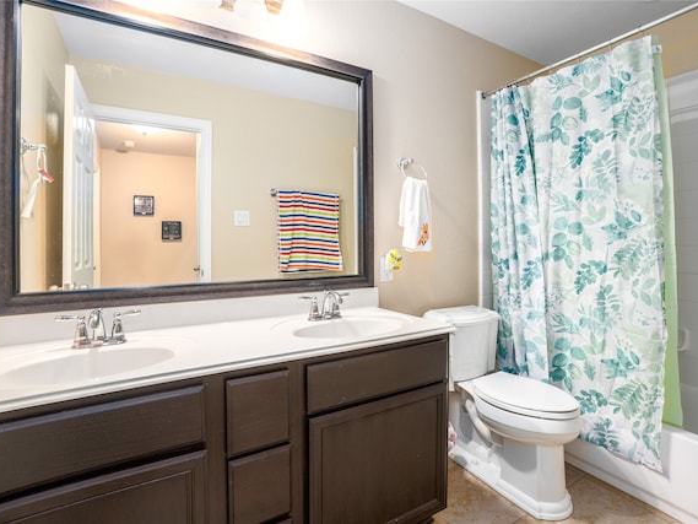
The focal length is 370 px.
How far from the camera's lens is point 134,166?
141 centimetres

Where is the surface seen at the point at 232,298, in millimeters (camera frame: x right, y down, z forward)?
(-485, 154, 1561)

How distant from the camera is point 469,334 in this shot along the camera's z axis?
193 centimetres

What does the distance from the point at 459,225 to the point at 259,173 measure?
1251 mm

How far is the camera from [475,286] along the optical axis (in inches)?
92.7

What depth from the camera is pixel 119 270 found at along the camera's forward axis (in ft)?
4.53

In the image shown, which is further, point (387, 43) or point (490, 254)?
point (490, 254)

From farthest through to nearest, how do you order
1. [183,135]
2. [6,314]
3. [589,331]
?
[589,331] > [183,135] > [6,314]

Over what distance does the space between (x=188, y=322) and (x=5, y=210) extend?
663mm

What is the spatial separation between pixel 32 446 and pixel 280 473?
0.61m

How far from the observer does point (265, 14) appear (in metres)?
1.60

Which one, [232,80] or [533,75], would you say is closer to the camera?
[232,80]

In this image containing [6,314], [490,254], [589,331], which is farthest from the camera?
[490,254]

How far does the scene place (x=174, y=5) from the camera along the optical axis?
147 cm

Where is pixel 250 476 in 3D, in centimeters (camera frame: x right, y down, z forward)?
(-28, 61, 107)

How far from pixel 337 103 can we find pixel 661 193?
4.95 feet

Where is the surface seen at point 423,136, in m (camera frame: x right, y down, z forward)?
(0.43, -0.71, 2.10)

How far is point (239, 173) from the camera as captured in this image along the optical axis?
160cm

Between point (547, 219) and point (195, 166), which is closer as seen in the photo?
point (195, 166)

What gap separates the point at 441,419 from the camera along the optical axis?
1.46m

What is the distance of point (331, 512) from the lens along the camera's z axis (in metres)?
1.21

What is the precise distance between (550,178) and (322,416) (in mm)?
1692

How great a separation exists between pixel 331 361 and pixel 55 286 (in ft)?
3.21
